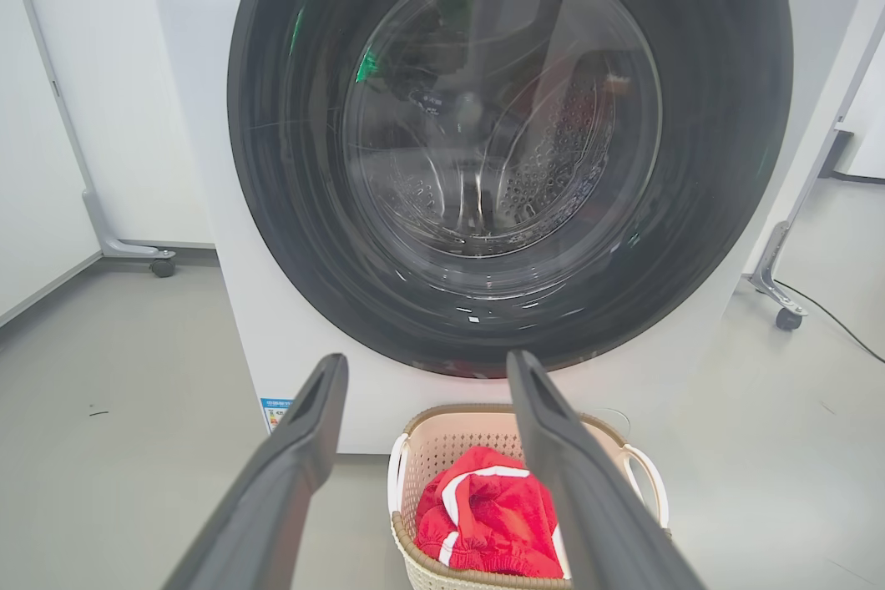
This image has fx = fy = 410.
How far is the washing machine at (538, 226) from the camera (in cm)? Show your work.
True size: about 55.6 cm
Endpoints: (212, 226), (760, 226)
Apparent size = 760 - 212 = 548 px
Depth = focal length * true size / apparent size = 410 * 55.6 / 548 = 41.6 cm
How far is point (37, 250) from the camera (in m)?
0.798
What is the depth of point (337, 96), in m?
0.364
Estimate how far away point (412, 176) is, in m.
0.425
